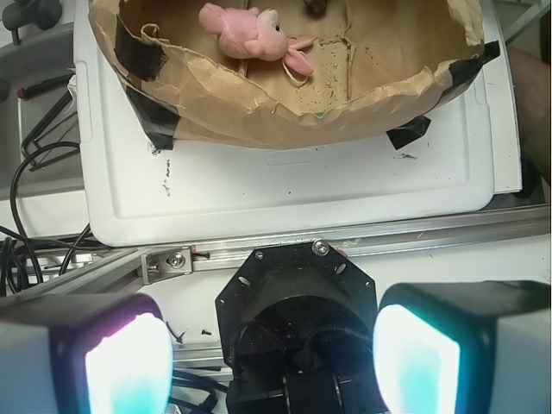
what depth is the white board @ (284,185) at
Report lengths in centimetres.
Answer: I'd say 27.8 cm.
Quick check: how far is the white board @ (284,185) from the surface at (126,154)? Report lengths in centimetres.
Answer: Approximately 15.5 cm.
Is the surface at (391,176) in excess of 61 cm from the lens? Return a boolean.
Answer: False
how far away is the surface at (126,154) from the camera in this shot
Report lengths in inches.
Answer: Estimated at 10.6 in.
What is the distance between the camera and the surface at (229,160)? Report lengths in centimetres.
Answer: It's roughly 27.6 cm from the lens.
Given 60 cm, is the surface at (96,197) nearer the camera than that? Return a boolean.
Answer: True
